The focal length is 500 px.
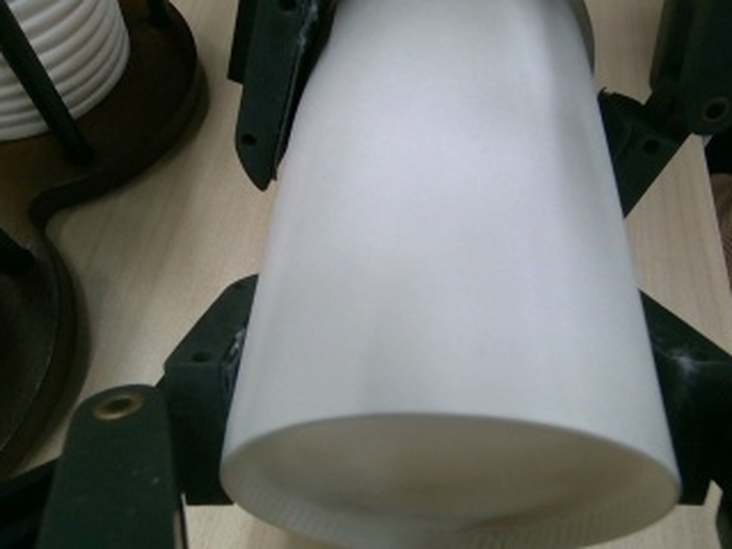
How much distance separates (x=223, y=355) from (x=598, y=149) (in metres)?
0.061

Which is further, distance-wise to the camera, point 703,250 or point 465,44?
point 703,250

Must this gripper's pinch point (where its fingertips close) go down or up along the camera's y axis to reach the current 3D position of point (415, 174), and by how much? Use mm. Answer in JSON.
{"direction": "up", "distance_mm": 20}

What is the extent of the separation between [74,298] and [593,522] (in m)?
0.138

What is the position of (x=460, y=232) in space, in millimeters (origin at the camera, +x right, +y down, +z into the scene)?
(11, -5, 56)

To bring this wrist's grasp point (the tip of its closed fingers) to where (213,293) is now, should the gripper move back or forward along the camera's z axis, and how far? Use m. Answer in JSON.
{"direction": "forward", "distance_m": 0.037}

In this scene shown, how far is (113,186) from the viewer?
0.160 meters

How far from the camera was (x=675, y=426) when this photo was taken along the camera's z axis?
0.210 feet

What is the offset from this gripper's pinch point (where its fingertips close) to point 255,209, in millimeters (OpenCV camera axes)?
(-49, -29, 52)

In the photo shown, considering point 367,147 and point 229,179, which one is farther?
point 229,179

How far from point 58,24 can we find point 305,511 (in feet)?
0.464

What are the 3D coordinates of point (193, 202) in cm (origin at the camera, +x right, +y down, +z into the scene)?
(-5.6, -2.4, 16.3)

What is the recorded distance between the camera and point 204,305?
0.486ft

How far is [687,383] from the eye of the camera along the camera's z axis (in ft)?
0.205

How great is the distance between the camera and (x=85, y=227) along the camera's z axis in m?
0.155

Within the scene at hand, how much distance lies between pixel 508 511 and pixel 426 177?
0.048 metres

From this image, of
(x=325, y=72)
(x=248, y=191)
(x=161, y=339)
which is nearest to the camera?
(x=325, y=72)

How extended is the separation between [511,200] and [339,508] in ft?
0.165

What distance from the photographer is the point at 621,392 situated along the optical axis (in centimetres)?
5.2

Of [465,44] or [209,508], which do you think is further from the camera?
[209,508]

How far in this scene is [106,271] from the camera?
5.88 inches

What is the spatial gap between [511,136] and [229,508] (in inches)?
4.19

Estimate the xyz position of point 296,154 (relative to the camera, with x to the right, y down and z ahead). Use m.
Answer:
(-0.010, -0.018, 0.075)

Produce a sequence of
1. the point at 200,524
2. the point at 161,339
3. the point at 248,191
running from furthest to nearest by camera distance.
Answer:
the point at 248,191 → the point at 161,339 → the point at 200,524

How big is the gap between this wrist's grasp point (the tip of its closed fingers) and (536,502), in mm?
54

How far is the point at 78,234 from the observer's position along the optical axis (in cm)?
15.4

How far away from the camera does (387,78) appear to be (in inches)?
2.73
